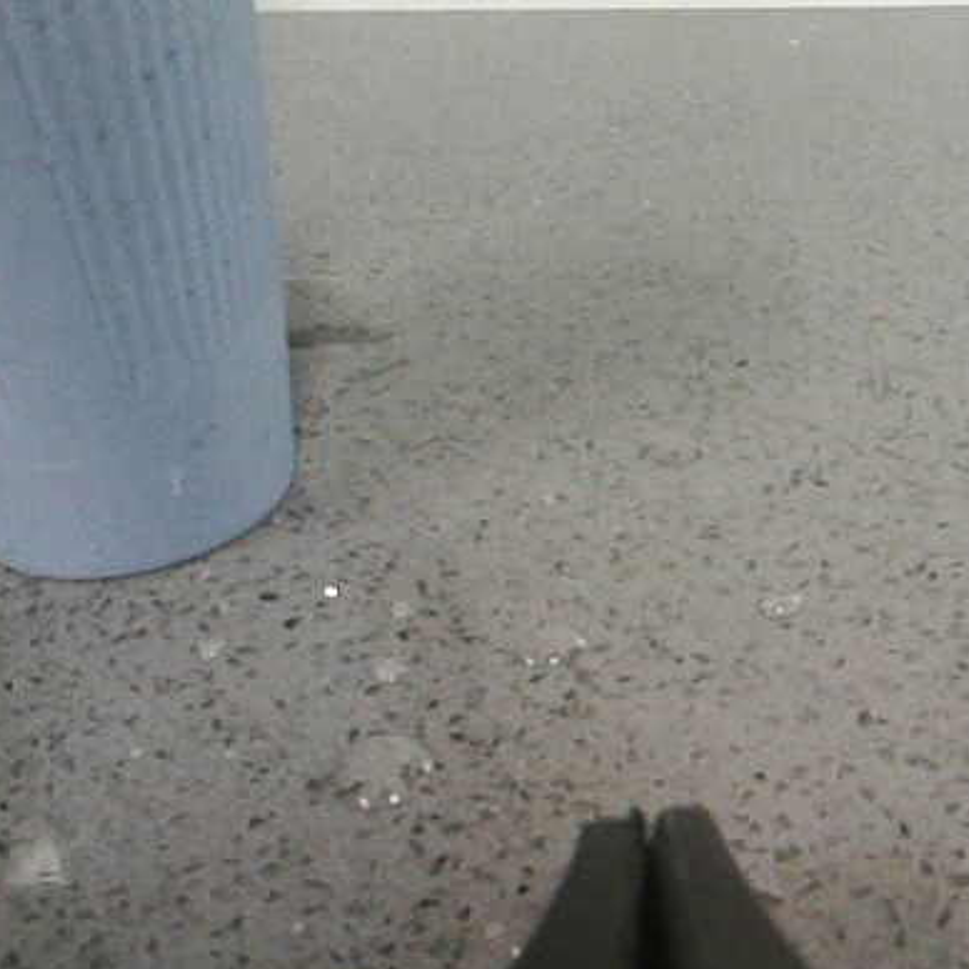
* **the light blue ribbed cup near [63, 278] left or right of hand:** left
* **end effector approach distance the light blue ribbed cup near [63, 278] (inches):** 2.9
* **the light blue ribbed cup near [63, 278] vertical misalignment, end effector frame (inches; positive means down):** -2.0
